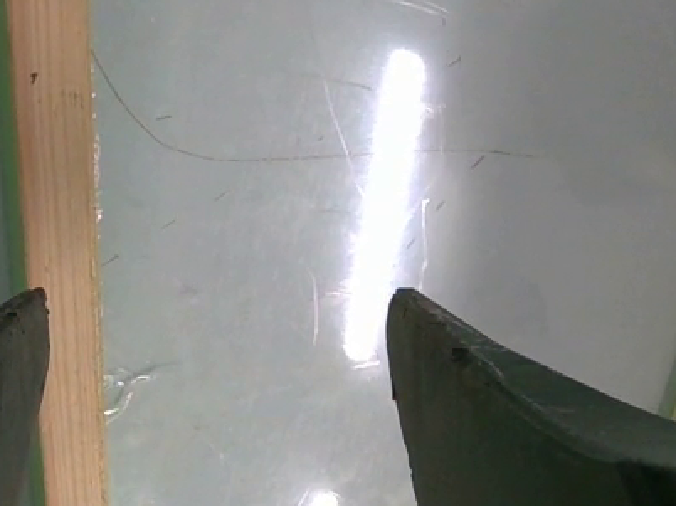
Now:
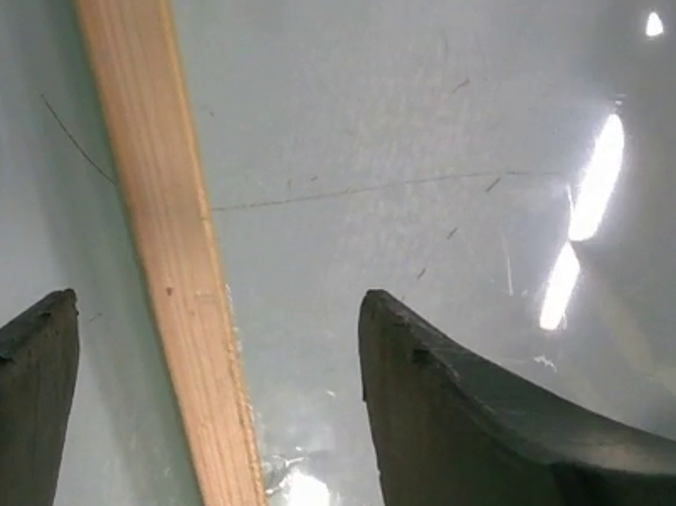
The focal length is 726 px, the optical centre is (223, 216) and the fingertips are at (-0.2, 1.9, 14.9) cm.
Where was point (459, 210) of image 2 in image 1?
[448, 184]
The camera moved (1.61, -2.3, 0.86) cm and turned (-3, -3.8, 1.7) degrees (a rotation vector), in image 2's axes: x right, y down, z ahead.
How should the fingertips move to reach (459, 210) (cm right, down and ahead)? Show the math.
In image 1: (448, 184)
Lens distortion: small
Without the rotation = (448, 184) rotated by (3, 3.8, -1.7) degrees = (501, 137)
Parallax in y = 137 - 210 = -73 px
Pixels from centre = 137 - 216 = -79 px
Depth = (focal length * move down - pixels from centre * move ahead) / parallax = (726 * (-2.3) - (-79) * 0.86) / (-73) = (-1669.8 - (-67.94)) / (-73) = -1601.86 / (-73) = 21.9 cm
Right of the camera = (x - centre x) * depth / focal length = (459 - 223) * 21.9 / 726 = 7.1 cm
Down from the camera = (y - centre y) * depth / focal length = (210 - 216) * 21.9 / 726 = -0.2 cm
From the fingertips = (right, down, depth) - fingertips = (7.1, -0.2, 21.9) - (-0.2, 1.9, 14.9) = (7.3, -2.1, 7.0) cm
Would closing now pinch that exact spot? no
